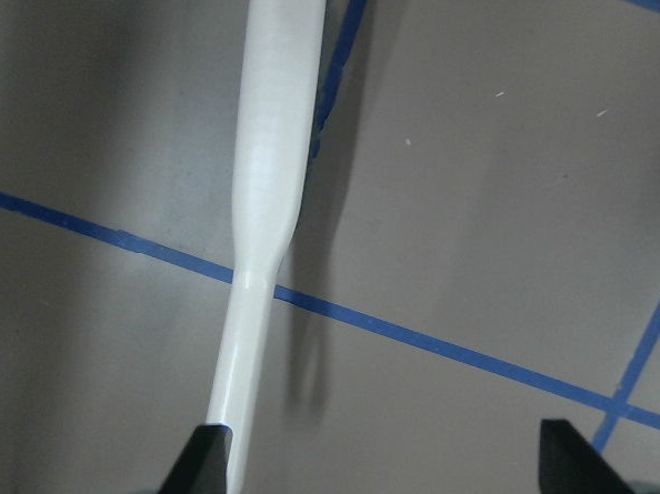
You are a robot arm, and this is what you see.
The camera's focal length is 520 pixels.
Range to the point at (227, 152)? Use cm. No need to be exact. 32cm, roughly.
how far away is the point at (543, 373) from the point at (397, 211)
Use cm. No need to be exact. Close to 15cm.
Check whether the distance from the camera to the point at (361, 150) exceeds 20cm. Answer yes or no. yes
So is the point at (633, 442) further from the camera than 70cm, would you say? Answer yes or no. no
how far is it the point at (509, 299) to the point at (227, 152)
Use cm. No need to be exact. About 20cm apart.
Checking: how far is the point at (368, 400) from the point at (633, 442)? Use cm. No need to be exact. I get 18cm.
